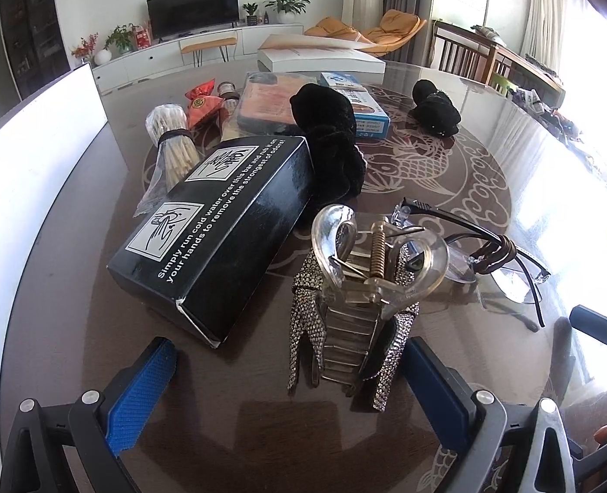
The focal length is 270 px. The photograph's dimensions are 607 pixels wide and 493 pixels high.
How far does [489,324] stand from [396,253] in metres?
0.089

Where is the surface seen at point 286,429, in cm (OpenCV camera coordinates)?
(-0.6, 7.5, 9.2)

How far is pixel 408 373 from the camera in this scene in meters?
0.099

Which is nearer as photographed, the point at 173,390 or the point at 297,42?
the point at 173,390

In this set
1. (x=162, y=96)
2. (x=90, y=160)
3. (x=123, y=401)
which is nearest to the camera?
(x=123, y=401)

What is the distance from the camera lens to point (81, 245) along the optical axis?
14.3cm

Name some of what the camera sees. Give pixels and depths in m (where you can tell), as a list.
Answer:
- worktop [250,440]: 0.087 m
- rhinestone hair clip [358,306]

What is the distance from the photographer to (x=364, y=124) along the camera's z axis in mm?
218

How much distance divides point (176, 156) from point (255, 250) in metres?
0.106

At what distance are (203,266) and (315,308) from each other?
4.1 cm

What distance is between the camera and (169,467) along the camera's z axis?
74 millimetres

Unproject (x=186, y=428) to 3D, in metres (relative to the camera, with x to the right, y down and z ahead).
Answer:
(-0.049, 0.078, 0.087)

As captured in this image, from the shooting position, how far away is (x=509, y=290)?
0.451 ft

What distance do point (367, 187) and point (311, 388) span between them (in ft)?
0.450

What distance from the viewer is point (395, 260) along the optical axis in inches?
3.77

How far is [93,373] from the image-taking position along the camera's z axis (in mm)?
94

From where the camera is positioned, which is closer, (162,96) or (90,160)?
(90,160)

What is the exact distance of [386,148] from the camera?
0.727 ft
